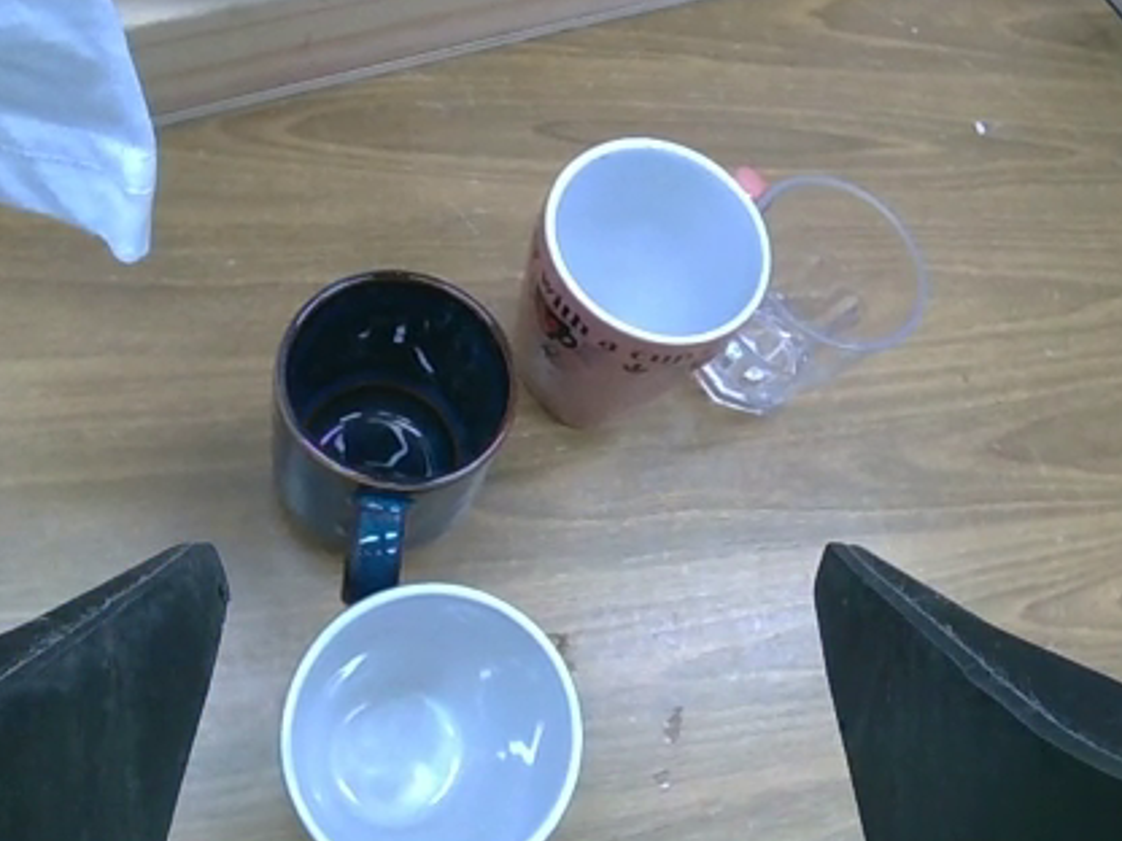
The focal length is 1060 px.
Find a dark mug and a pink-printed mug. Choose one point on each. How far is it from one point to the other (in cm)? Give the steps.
Dark mug: at (395, 389), depth ≈ 33.7 cm
Pink-printed mug: at (643, 268), depth ≈ 35.3 cm
Offset across the image ≈ 9.0 cm
Depth offset = 35.3 - 33.7 = 1.6 cm
Straight-line distance = √(offset across the image² + depth offset²) = √(9.0² + 1.6²) = 9.1 cm
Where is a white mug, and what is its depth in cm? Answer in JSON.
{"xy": [430, 739], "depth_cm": 31.2}
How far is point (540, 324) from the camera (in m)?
0.317
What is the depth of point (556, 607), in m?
0.347
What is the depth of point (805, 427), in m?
0.397
